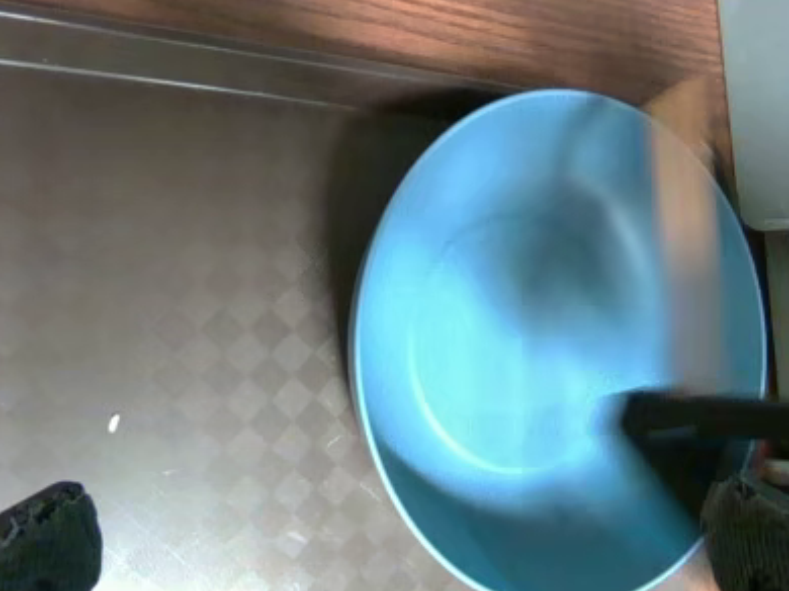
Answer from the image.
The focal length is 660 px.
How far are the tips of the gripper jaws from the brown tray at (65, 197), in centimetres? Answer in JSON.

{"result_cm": 18.7}

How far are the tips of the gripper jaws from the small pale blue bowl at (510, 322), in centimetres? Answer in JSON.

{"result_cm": 21.1}

